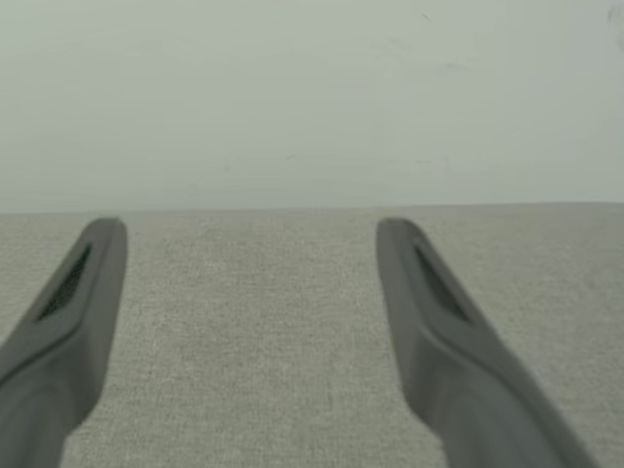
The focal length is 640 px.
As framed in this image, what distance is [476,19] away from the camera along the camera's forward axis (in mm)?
624

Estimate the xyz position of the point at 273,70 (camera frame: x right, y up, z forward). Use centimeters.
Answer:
(-3.9, 16.9, 64.0)

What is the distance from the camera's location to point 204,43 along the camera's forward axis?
62.5 cm

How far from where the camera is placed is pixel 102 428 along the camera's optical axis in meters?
0.286

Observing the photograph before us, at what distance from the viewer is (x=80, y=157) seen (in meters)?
0.676

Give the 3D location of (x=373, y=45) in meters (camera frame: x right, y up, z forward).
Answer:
(0.061, 0.190, 0.632)

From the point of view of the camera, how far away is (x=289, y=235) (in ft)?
1.522

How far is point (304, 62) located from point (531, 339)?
0.387 m

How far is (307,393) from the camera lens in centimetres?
30.9

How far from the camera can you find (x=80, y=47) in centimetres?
62.2

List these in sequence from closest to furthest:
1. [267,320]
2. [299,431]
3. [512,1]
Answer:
[299,431]
[267,320]
[512,1]

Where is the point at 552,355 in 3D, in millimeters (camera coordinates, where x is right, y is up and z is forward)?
(124, -62, 344)

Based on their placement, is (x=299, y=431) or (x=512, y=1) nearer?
(x=299, y=431)

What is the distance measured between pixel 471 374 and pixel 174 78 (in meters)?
0.611

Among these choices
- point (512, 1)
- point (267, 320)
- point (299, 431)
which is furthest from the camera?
point (512, 1)

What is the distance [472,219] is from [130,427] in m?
0.307

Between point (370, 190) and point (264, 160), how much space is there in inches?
4.74

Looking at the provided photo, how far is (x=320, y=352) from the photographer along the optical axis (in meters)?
0.336

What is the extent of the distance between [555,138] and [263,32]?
32.3 centimetres

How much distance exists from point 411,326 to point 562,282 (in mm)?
347

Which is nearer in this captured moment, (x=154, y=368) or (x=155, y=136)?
(x=154, y=368)

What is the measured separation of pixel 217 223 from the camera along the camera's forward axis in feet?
1.602

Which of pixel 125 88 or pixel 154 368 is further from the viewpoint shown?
pixel 125 88
